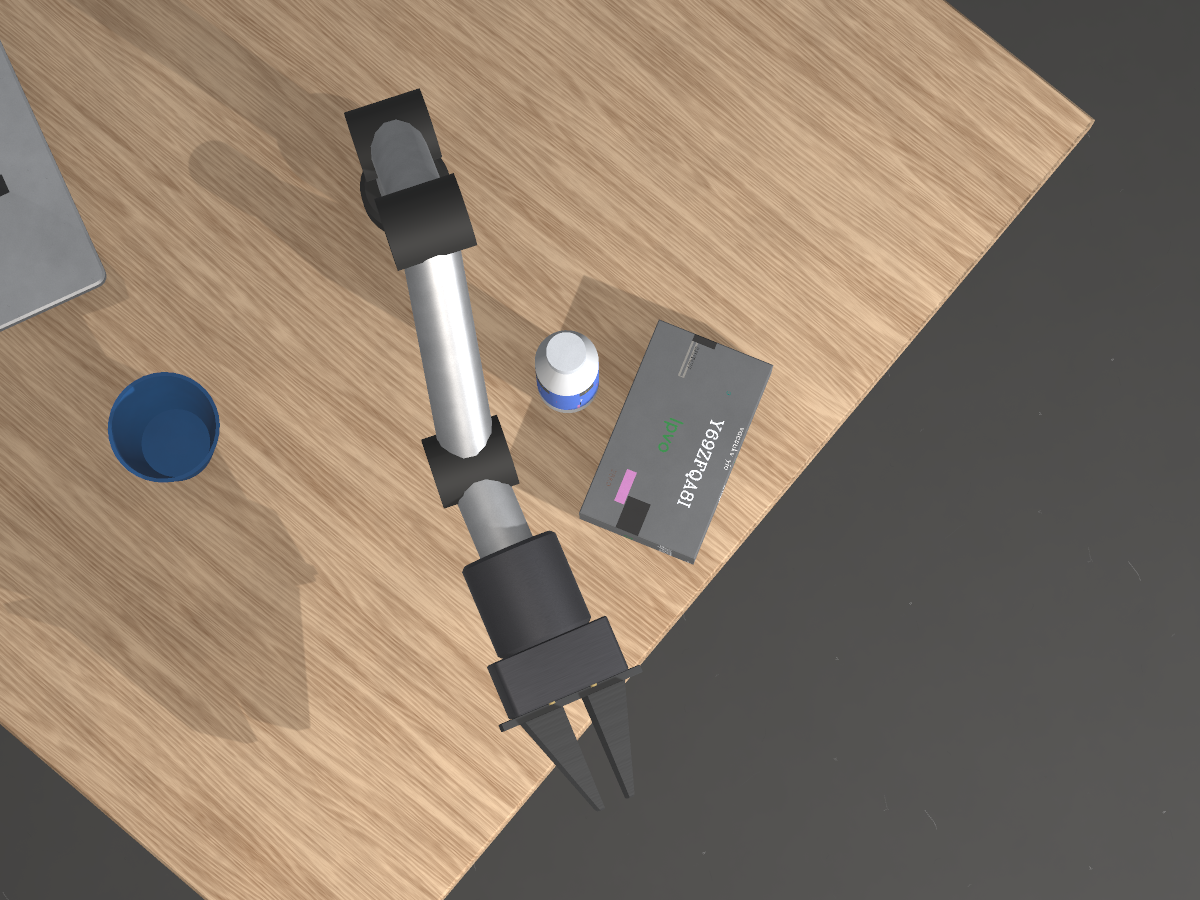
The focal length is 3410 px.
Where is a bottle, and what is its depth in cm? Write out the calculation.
Pixel: (567, 371)
Edge pixels: (536, 371), (598, 371)
Size in the image = 598 - 536 = 62 px
True size ≈ 4.7 cm
Depth = focal length × true size / size in the image = 3410 × 4.7 / 62 = 258.5 cm
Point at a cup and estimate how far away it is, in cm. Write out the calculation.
Pixel: (164, 427)
Edge pixels: (108, 427), (219, 427)
Size in the image = 219 - 108 = 111 px
True size ≈ 8.7 cm
Depth = focal length × true size / size in the image = 3410 × 8.7 / 111 = 267.3 cm
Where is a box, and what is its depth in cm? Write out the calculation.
Pixel: (675, 442)
Edge pixels: (635, 541), (716, 342)
Size in the image = √((716 - 635)² + (541 - 342)²) = 215 px
True size ≈ 16.9 cm
Depth = focal length × true size / size in the image = 3410 × 16.9 / 215 = 268.0 cm
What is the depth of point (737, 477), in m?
2.680
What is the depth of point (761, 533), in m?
3.357
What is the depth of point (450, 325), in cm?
243.5
